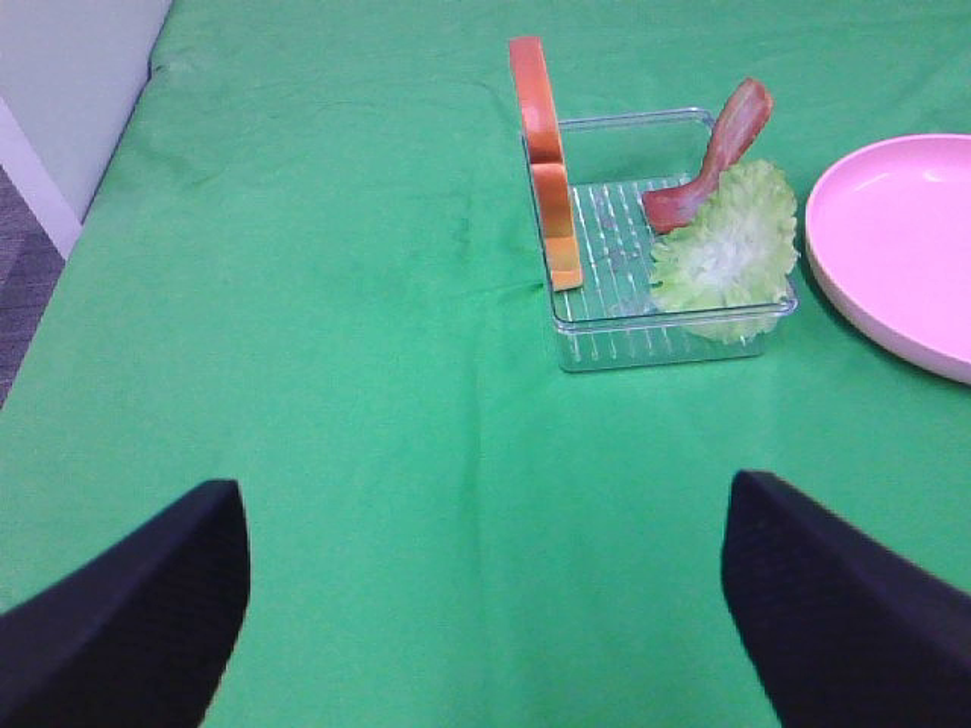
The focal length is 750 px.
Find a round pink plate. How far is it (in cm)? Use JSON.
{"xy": [905, 244], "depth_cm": 48.6}
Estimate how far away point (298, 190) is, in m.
0.57
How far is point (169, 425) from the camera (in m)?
0.43
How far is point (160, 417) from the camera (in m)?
0.44
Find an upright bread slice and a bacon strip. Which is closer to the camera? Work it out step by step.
Upright bread slice: at (543, 167), depth ~ 41.8 cm
Bacon strip: at (713, 152), depth ~ 49.9 cm
Compare the depths: 41.8 < 49.9
Answer: upright bread slice
